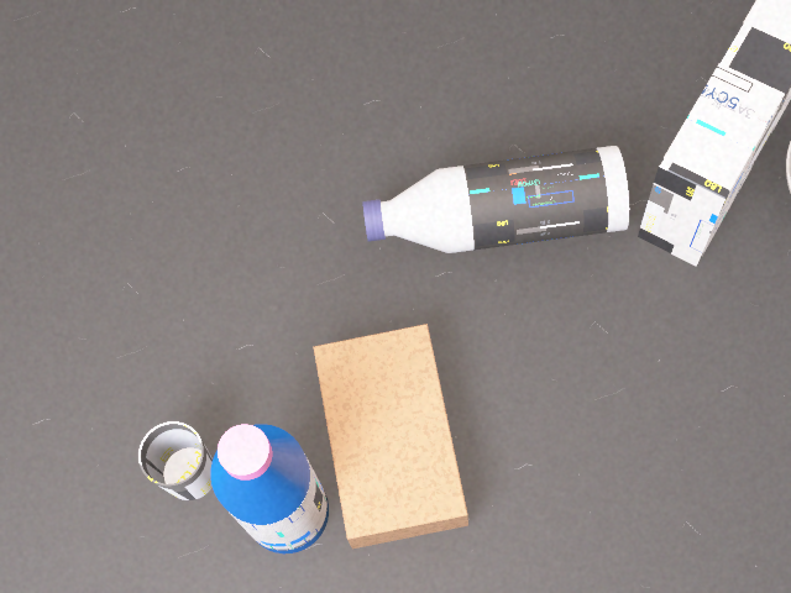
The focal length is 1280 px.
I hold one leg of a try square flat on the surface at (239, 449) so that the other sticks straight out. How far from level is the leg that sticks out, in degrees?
90
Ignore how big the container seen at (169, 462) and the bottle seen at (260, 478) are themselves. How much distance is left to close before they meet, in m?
0.024
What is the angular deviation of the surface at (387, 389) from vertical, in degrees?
90
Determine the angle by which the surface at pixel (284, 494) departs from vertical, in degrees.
25
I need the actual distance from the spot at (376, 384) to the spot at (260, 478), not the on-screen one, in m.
0.164
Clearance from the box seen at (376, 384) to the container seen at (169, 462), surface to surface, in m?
0.084
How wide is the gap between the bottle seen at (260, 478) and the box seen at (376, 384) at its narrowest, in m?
0.011
